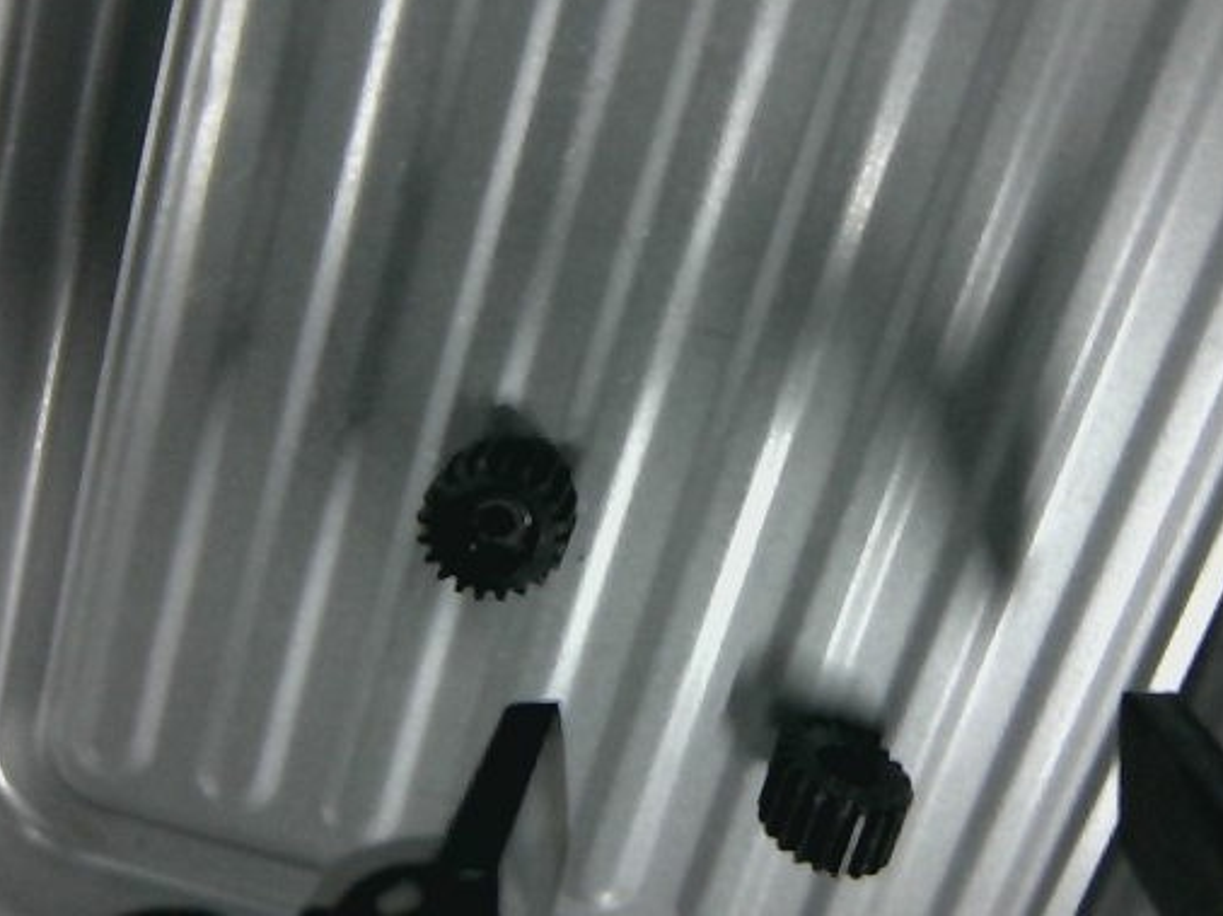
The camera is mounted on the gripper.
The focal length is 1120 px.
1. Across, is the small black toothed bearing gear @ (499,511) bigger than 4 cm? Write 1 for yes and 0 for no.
0
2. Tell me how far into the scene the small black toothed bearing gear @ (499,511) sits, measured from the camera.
15.9 cm
